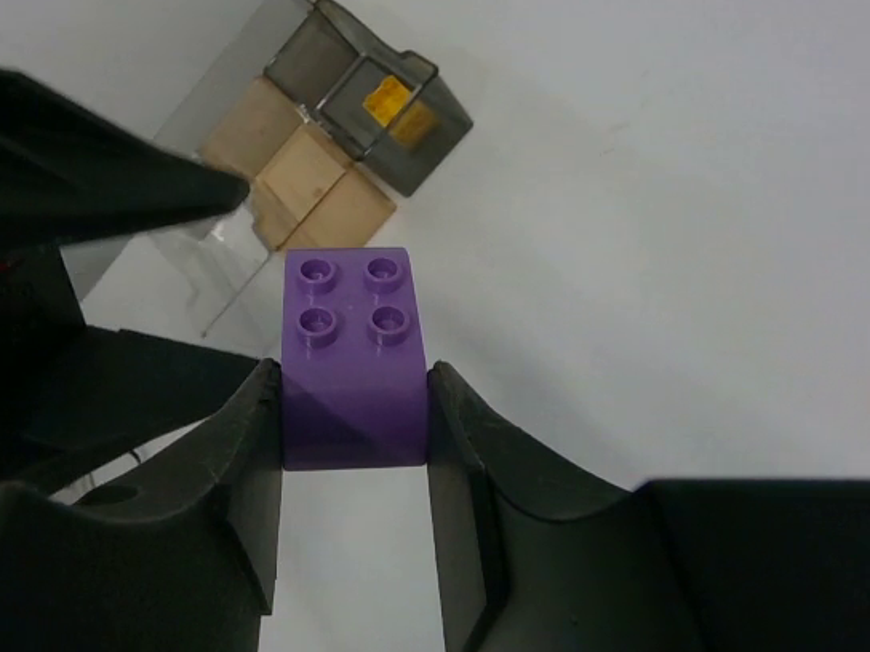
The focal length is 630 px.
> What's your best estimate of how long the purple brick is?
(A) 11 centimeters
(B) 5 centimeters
(B) 5 centimeters
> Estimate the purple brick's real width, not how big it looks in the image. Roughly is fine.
3 centimeters
